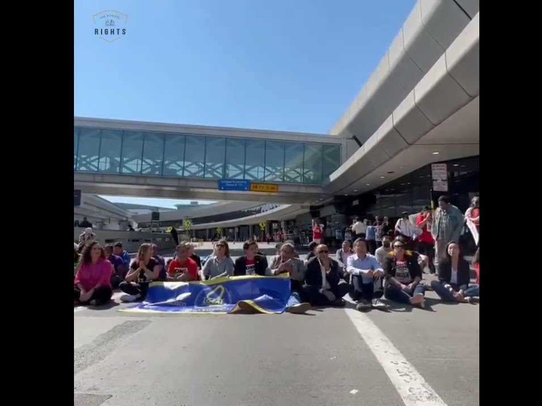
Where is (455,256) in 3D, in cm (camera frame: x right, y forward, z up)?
(348, 771, -102)

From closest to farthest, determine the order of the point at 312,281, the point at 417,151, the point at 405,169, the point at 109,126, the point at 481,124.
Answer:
the point at 481,124
the point at 312,281
the point at 417,151
the point at 405,169
the point at 109,126

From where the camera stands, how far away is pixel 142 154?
26.3 m

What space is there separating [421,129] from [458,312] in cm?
675

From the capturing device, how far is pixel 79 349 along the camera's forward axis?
4753mm

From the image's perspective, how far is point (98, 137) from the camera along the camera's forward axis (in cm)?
2540

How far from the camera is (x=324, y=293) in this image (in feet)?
24.5

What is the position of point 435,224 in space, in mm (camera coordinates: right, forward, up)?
(3986, 9891, -513)

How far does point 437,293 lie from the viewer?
7.73m

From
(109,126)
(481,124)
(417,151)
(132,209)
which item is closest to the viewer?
(481,124)

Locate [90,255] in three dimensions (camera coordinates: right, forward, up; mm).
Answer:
(-3439, 7853, -993)

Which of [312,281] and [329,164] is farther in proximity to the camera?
[329,164]

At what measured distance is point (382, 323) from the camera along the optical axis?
5.99m

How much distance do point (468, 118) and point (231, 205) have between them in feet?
194

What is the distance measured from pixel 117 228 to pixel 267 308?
49391mm

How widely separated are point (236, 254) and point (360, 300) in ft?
54.7

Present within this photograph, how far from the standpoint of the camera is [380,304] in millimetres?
7138

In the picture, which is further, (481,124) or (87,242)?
(87,242)

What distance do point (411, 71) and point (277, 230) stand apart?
4993 centimetres

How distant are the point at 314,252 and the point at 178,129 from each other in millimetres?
19968

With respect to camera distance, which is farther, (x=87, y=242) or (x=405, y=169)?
(x=405, y=169)

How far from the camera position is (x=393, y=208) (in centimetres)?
2288

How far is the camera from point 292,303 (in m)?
7.05
